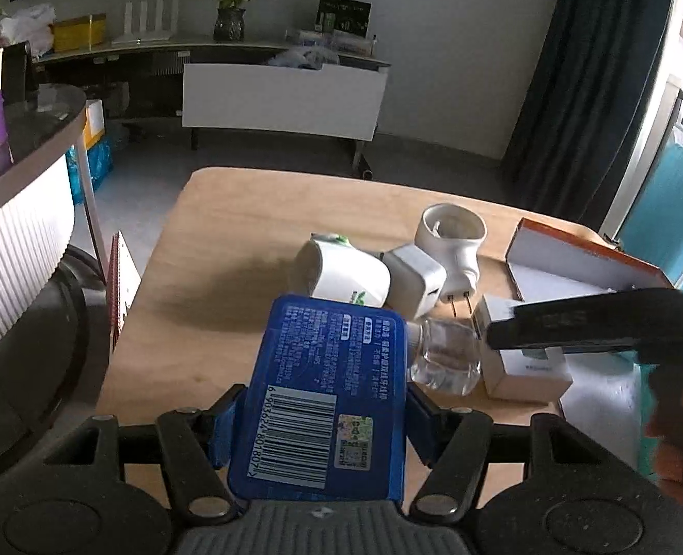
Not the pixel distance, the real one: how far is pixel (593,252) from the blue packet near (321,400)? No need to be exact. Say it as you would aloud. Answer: Three hundred fifty-eight millimetres
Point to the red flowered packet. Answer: Not in the image
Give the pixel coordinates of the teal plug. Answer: No teal plug visible
